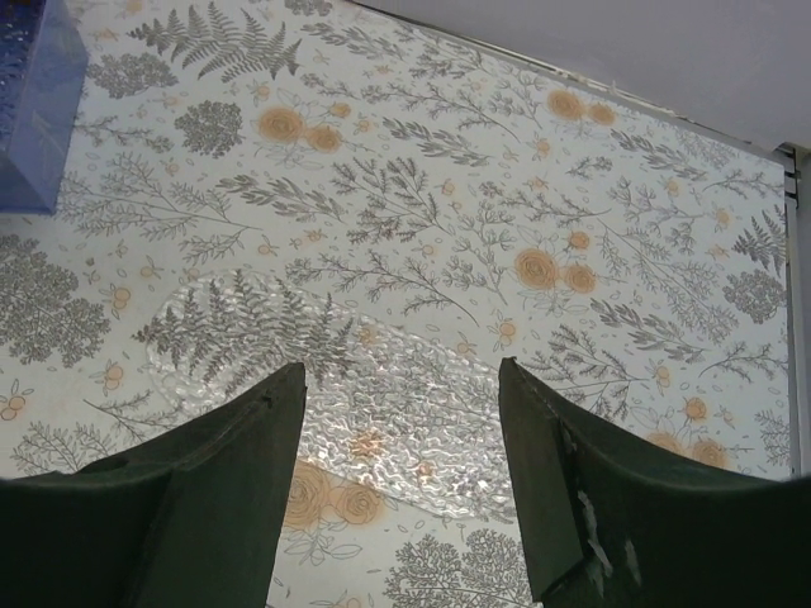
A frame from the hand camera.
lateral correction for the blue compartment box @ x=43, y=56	left
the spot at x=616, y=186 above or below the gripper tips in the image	above
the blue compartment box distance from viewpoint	14.2 in
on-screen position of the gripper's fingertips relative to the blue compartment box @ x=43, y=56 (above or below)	below
